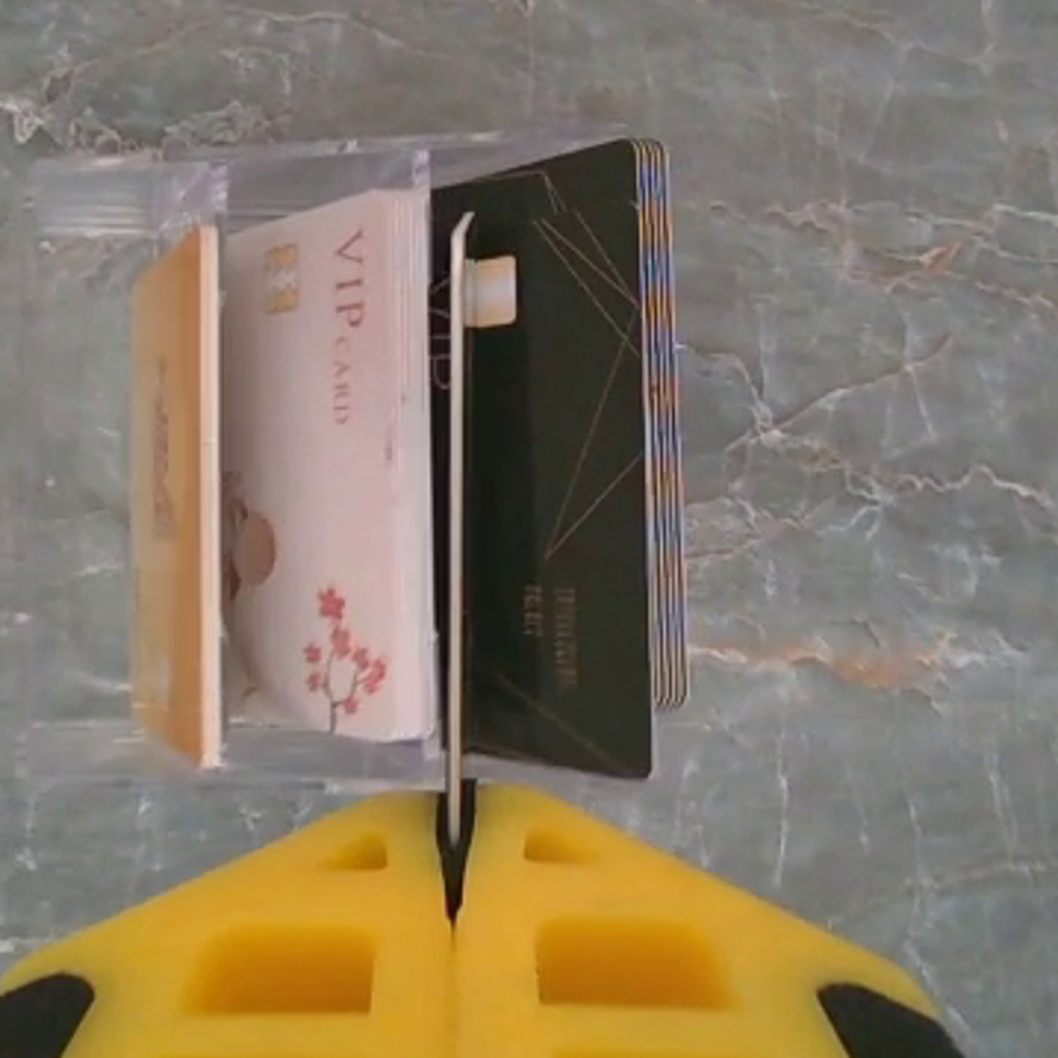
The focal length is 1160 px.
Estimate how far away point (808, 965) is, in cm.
6.4
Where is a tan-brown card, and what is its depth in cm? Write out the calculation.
Position in the image: (181, 496)
Endpoints: (173, 246), (178, 753)
Apparent size = √((178 - 173)² + (753 - 246)²) = 507 px
Real size ≈ 8.6 cm
Depth = focal length × real size / apparent size = 1160 × 8.6 / 507 = 19.7 cm
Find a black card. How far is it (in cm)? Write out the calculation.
Position in the image: (570, 484)
Endpoints: (535, 165), (551, 763)
Apparent size = √((551 - 535)² + (763 - 165)²) = 598 px
Real size ≈ 9.3 cm
Depth = focal length × real size / apparent size = 1160 × 9.3 / 598 = 18.0 cm
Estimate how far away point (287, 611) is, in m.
0.19
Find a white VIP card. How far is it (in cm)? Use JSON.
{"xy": [337, 458], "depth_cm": 18.9}
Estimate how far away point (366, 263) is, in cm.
18.5
